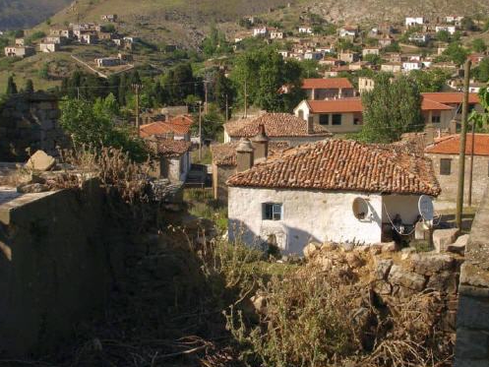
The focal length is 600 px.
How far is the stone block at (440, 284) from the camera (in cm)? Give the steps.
Edges: (427, 282), (458, 282)
Real size ≈ 32.4 cm
Size in pixels = 458 - 427 = 31 px
Distance from the camera = focal length × real size / size in pixels = 600 × 32.4 / 31 = 627.1 cm
